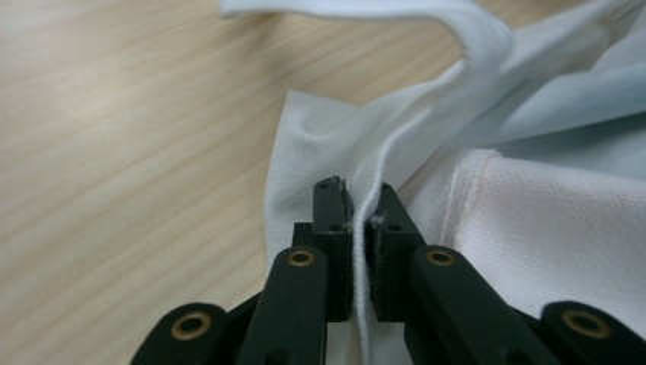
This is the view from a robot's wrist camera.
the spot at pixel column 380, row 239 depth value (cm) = 8
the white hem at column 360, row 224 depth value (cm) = 9
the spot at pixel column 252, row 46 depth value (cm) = 18
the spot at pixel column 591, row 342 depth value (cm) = 5
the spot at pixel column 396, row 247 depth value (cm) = 8
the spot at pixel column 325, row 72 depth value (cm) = 18
